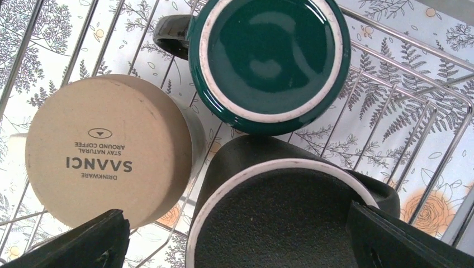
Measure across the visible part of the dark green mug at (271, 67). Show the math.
Physical span: about 7.8 cm
Edges: (190, 67), (349, 67)
Apparent span = 349 - 190 = 159 px
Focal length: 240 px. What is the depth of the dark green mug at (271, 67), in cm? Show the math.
Distance = focal length * physical span / apparent span = 240 * 7.8 / 159 = 11.8 cm
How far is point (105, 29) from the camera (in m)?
0.23
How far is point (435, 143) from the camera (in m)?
0.22
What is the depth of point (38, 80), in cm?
23.4
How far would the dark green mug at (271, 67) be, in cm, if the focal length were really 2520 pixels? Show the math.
Distance = focal length * physical span / apparent span = 2520 * 7.8 / 159 = 123.6 cm
